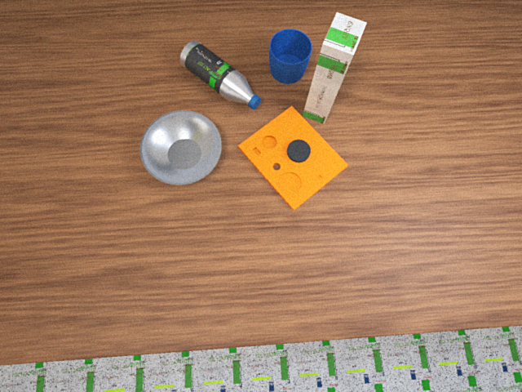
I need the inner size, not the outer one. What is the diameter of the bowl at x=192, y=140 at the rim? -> 158 mm.
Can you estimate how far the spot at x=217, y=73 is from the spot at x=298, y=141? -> 224 mm.
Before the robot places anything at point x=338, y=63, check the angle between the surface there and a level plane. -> 90°.
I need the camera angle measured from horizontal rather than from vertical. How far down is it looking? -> 74°.
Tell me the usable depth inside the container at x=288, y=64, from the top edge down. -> 74 mm.
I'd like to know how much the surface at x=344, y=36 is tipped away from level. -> 0°.
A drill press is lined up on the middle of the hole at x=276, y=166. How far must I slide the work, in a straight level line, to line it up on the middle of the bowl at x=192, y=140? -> 200 mm.
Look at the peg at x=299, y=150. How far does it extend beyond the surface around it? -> 9 mm.
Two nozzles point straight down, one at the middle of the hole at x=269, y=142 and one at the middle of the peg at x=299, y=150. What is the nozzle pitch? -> 66 mm.
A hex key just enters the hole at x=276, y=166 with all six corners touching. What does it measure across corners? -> 17 mm.
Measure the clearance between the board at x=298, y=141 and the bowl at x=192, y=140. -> 44 mm.
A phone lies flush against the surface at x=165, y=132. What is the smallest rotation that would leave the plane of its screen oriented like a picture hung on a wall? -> 54°.
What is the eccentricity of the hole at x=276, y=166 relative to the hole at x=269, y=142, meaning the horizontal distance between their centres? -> 58 mm.
